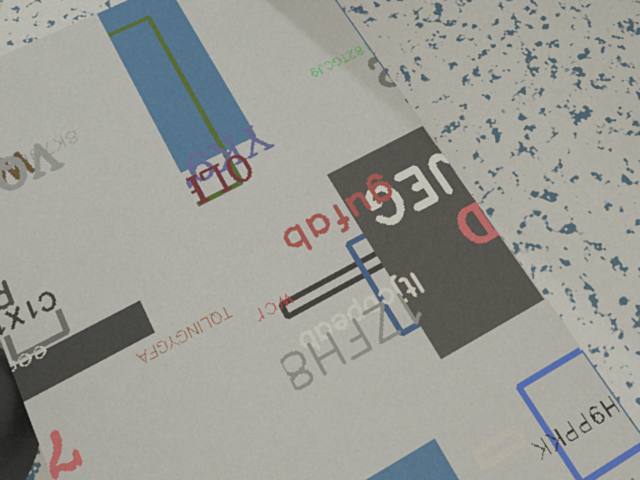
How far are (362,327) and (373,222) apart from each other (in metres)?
0.034

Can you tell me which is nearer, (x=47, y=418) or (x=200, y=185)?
(x=47, y=418)

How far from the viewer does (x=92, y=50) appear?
8.63 inches

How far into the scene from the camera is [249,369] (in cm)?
18.0

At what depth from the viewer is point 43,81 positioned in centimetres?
21.5

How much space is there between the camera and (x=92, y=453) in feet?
0.568

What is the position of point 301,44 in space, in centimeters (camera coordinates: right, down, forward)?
(-0.7, -6.9, 21.8)

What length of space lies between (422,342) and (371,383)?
0.019m

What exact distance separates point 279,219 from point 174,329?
4.6cm

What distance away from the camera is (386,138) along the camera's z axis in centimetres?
20.5

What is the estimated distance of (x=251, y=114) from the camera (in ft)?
0.685

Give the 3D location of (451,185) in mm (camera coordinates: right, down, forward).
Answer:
(42, -17, 198)

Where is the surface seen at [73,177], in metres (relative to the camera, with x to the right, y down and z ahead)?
(-0.080, -0.020, 0.202)

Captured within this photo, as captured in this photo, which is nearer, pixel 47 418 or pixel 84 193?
pixel 47 418

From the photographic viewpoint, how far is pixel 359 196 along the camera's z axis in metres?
0.198

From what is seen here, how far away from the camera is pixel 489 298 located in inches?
7.30

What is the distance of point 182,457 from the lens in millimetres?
172

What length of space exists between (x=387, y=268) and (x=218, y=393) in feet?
0.204

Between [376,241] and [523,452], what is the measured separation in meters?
0.073

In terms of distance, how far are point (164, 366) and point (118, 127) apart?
83 mm
